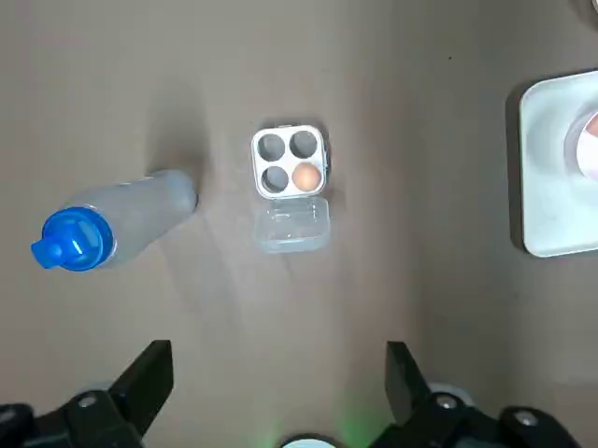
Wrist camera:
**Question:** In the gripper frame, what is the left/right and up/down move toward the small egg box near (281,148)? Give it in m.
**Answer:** Shift 0.026 m left and 0.120 m up.

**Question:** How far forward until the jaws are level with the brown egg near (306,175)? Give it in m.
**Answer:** 0.366 m forward.

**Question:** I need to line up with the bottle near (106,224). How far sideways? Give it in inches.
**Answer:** I'd say 7.4 in left.

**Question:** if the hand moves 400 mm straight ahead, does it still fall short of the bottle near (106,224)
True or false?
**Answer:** false

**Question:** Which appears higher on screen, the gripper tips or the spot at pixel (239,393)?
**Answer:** The gripper tips are higher in the picture.

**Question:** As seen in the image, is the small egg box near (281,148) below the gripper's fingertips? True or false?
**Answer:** False.

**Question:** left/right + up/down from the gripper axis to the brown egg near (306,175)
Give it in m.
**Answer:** Shift 0.010 m right and 0.081 m up.

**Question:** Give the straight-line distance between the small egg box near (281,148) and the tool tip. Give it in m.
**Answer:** The gap is 0.411 m.

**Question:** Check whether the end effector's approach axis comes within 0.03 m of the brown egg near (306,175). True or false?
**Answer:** false

